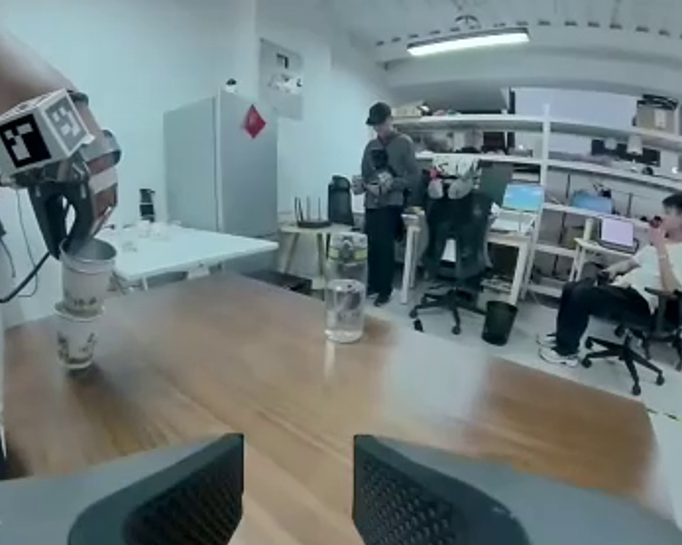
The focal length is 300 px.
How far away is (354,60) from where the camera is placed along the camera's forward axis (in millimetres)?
3106

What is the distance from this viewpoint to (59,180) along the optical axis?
0.225 m

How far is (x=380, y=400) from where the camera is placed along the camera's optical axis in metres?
0.349

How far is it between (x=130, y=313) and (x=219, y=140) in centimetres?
119.9

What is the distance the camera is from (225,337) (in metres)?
0.466

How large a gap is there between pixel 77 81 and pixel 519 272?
122.99 inches

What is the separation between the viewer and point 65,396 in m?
0.261

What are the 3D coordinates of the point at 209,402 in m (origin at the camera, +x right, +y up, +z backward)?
(-0.154, -0.155, -0.312)

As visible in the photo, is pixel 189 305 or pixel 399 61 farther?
pixel 399 61

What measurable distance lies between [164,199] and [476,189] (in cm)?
209.1

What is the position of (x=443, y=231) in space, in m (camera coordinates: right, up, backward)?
(0.740, 0.300, -2.130)

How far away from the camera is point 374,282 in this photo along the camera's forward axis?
2.641 m

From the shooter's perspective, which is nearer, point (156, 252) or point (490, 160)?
point (156, 252)

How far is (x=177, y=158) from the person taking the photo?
1569mm

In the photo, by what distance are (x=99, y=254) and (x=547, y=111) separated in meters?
3.513

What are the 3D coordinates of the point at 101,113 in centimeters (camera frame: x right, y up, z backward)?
(-137.2, 97.3, -131.1)

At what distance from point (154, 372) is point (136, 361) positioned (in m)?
0.049

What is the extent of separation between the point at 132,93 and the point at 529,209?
2.989 m

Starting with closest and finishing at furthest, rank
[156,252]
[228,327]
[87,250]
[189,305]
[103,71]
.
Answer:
[87,250] < [228,327] < [189,305] < [156,252] < [103,71]

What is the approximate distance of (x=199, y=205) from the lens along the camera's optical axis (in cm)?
156.0

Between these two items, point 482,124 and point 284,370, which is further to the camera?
point 482,124

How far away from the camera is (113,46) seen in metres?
1.249

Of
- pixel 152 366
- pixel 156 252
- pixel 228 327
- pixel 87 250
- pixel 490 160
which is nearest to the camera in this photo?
pixel 87 250
